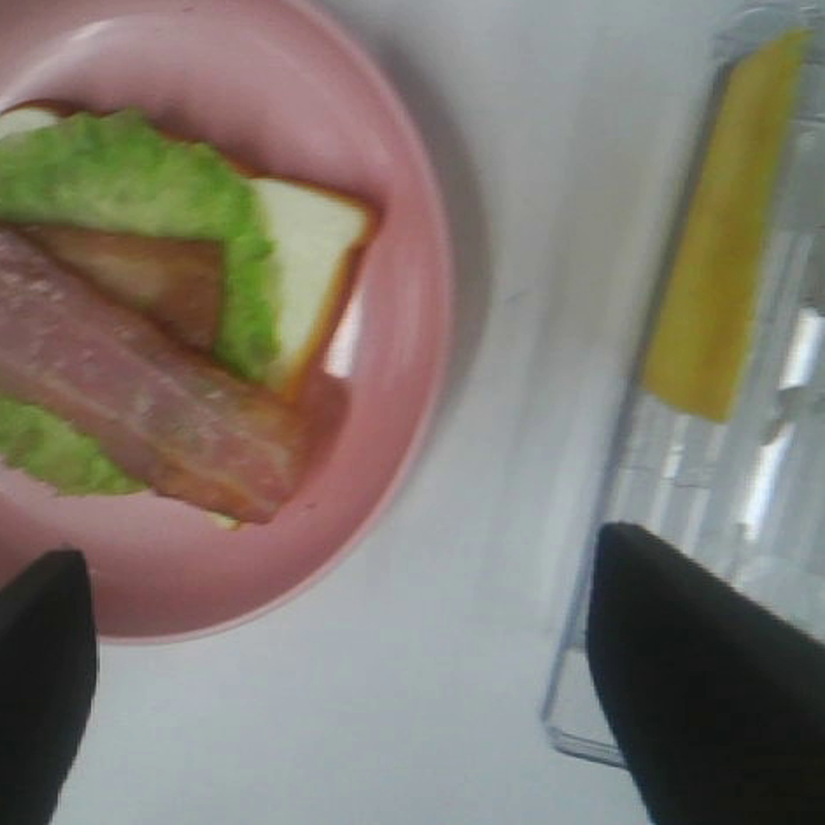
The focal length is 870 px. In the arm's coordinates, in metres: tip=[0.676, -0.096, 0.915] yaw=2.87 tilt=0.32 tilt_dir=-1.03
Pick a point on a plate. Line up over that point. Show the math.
Plate: pixel (244, 70)
Going straight down, the gripper lands at: (425, 418)
Gap right in the picture ≈ -0.059 m
Gap up in the picture ≈ 0.101 m
Picture right, in the arm's axes = (cos(yaw), sin(yaw)) = (cos(2.87), sin(2.87)) = (-0.963, 0.268)
Picture up, in the arm's axes = (-sin(yaw), cos(yaw)) = (-0.268, -0.963)
Move = gap right × picture right + gap up × picture up = -0.059 × (-0.963, 0.268) + 0.101 × (-0.268, -0.963) = (0.030, -0.113) m
New position = tip + move = (0.676, -0.096) + (0.030, -0.113) = (0.706, -0.209) m
Distance to move = √(0.030² + (-0.113)²) = 0.117 m
Lined up before the move (within 0.02 m)? 0.117 ≥ 0.02, so no
